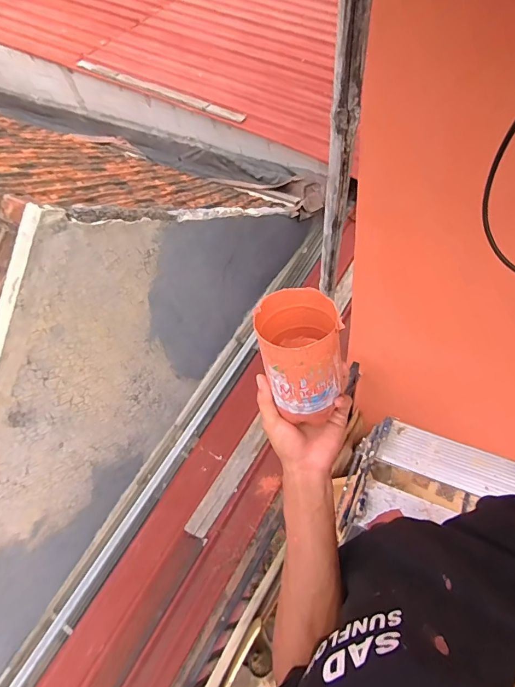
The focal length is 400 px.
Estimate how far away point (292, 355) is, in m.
0.388
